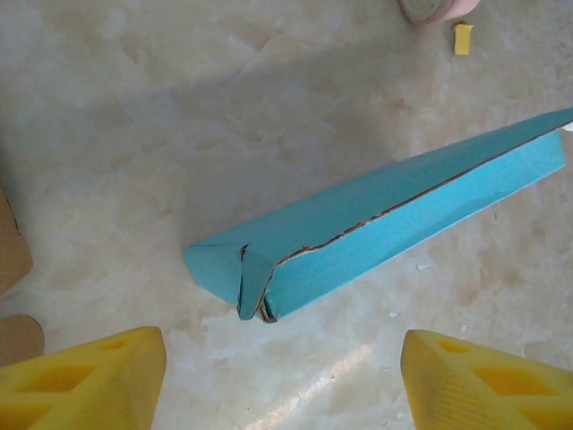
Is nudging the small yellow block seen at (462, 30) to the right in the camera frame the way to close the gap between it and the gripper?
A) yes
B) no
=> B
Poking the small yellow block seen at (462, 30) so it moves away from the image's vertical centre line: right or left side?
A) right
B) left
=> B
